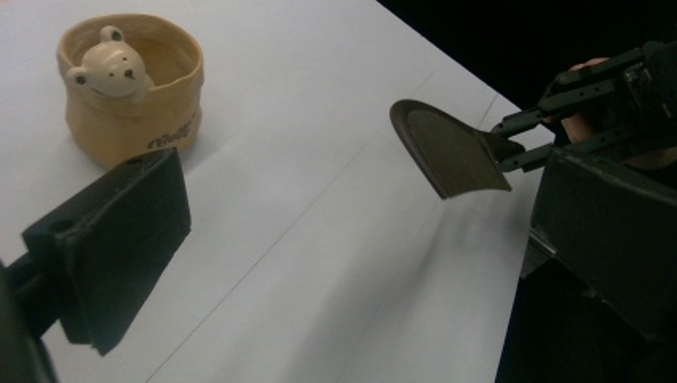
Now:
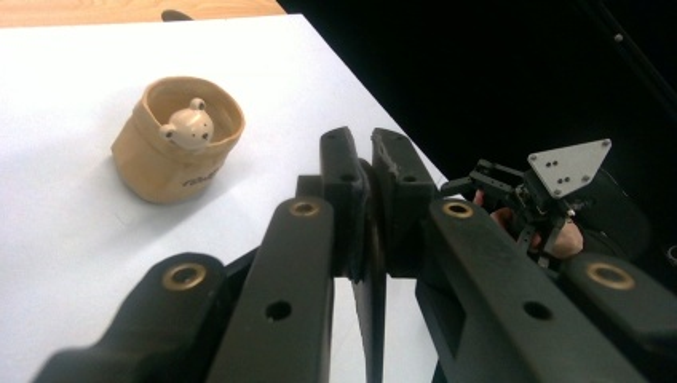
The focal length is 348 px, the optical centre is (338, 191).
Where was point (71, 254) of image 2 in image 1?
hidden
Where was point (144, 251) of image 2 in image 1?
hidden
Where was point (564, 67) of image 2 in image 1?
out of view
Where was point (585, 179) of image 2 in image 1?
out of view
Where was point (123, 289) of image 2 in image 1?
hidden
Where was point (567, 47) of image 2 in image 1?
out of view
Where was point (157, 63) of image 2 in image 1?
hidden
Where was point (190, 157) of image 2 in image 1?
[134, 108]
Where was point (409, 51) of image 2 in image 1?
out of view
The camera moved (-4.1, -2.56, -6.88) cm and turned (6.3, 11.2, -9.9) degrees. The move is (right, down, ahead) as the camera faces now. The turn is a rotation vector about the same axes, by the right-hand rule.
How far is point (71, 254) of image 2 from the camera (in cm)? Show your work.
Same point in image 1: hidden, so can't triangulate
Estimated depth ≈ 23.1 cm
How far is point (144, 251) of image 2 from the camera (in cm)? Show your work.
Same point in image 1: hidden, so can't triangulate
Estimated depth ≈ 26.1 cm
